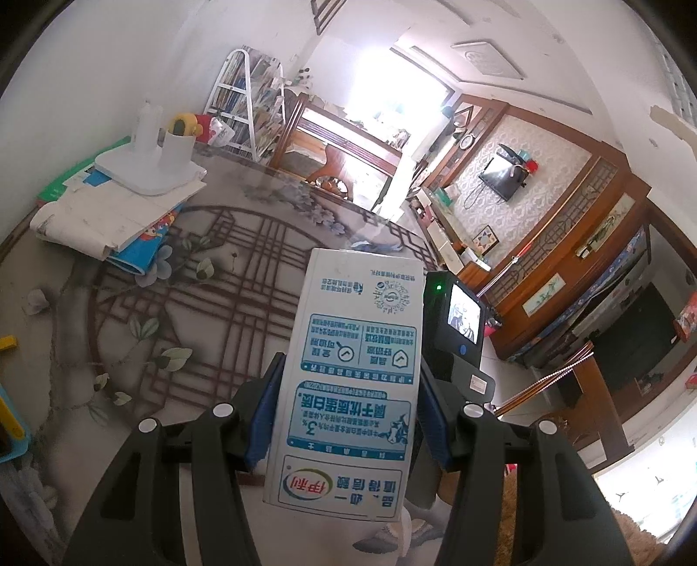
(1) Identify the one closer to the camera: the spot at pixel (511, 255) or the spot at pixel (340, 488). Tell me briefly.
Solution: The spot at pixel (340, 488), it seems.
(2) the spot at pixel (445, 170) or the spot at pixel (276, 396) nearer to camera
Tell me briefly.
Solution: The spot at pixel (276, 396) sits closer.
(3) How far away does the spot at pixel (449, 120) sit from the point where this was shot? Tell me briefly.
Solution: 389.2cm, roughly.
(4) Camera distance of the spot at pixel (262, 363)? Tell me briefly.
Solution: Around 27.8cm.
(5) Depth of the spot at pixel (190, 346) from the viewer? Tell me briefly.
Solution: I'd say 24.2cm.
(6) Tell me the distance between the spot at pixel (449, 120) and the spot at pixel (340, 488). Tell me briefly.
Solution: It's about 532.5cm.
